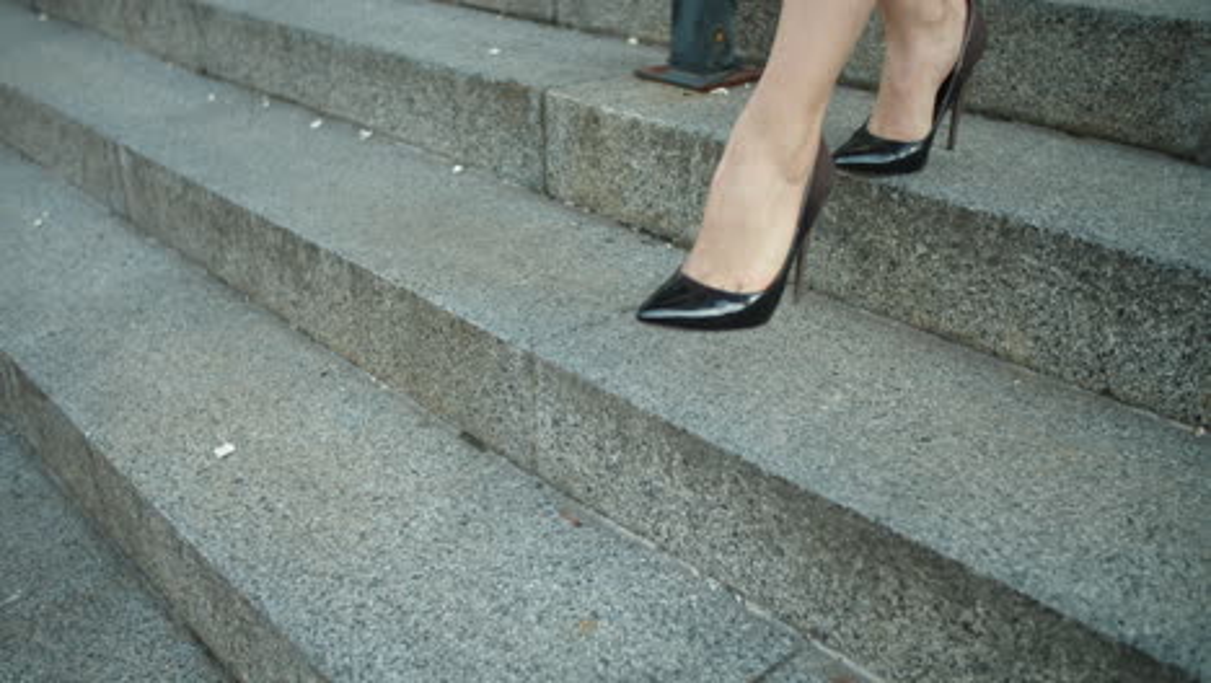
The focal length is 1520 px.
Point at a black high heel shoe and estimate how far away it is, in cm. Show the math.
Location: (741, 306)
Edges: (658, 324), (831, 187)
Apparent size = √((831 - 658)² + (324 - 187)²) = 221 px
Actual size ≈ 19.0 cm
Depth = focal length · actual size / apparent size = 1520 · 19.0 / 221 = 130.7 cm
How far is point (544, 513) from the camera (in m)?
1.317
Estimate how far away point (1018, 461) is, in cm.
114.9
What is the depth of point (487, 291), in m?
1.419
